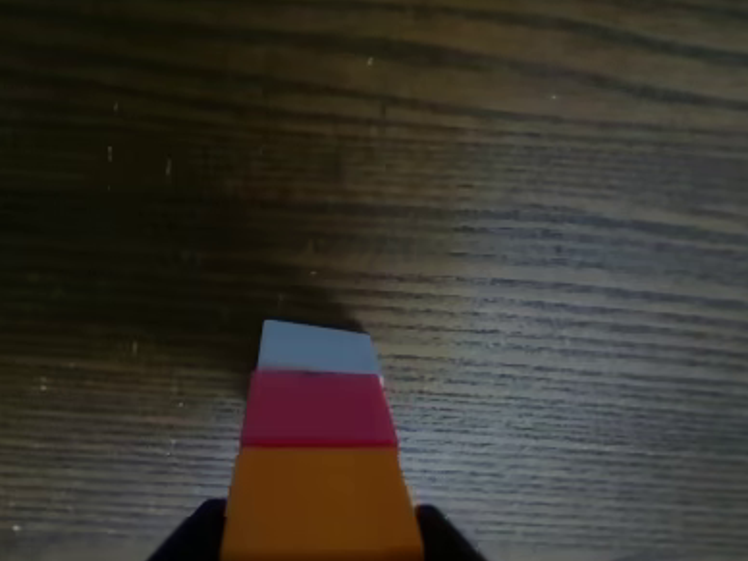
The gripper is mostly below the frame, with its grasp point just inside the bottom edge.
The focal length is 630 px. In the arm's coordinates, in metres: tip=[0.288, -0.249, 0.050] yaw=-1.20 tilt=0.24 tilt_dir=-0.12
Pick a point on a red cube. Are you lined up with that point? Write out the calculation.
Red cube: pixel (319, 409)
Where the gripper would land: (311, 541)
Gap right in the image ≈ 0.002 m
Gap up in the image ≈ 0.012 m
Image right, in the arm's axes = (cos(yaw), sin(yaw)) = (cos(-1.20), sin(-1.20)) = (0.362, -0.932)
Image up, in the arm's axes = (-sin(yaw), cos(yaw)) = (0.932, 0.362)
Move = gap right × image right + gap up × image up = 0.002 × (0.362, -0.932) + 0.012 × (0.932, 0.362) = (0.012, 0.002) m
Goal = tip + move = (0.288, -0.249) + (0.012, 0.002) = (0.300, -0.247) m
Length of the move = √(0.012² + 0.002²) = 0.012 m
Lined up (within 0.02 m)? 0.012 < 0.02, so yes
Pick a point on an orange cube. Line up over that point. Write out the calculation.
Orange cube: pixel (319, 538)
Where the gripper would land: (311, 541)
Gap right in the image ≈ 0.000 m
Gap up in the image ≈ 0.009 m
Image right, in the arm's axes = (cos(yaw), sin(yaw)) = (cos(-1.20), sin(-1.20)) = (0.362, -0.932)
Image up, in the arm's axes = (-sin(yaw), cos(yaw)) = (0.932, 0.362)
Move = gap right × image right + gap up × image up = 0.000 × (0.362, -0.932) + 0.009 × (0.932, 0.362) = (0.008, 0.003) m
Goal = tip + move = (0.288, -0.249) + (0.008, 0.003) = (0.296, -0.246) m
Length of the move = √(0.008² + 0.003²) = 0.009 m
Lined up already (within 0.02 m)? 0.009 < 0.02, so yes
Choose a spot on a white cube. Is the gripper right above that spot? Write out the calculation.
White cube: pixel (322, 347)
Where the gripper would land: (311, 541)
Gap right in the image ≈ 0.005 m
Gap up in the image ≈ 0.015 m
Image right, in the arm's axes = (cos(yaw), sin(yaw)) = (cos(-1.20), sin(-1.20)) = (0.362, -0.932)
Image up, in the arm's axes = (-sin(yaw), cos(yaw)) = (0.932, 0.362)
Move = gap right × image right + gap up × image up = 0.005 × (0.362, -0.932) + 0.015 × (0.932, 0.362) = (0.016, 0.001) m
Goal = tip + move = (0.288, -0.249) + (0.016, 0.001) = (0.304, -0.248) m
Length of the move = √(0.016² + 0.001²) = 0.016 m
Lined up (within 0.02 m)? 0.016 < 0.02, so yes
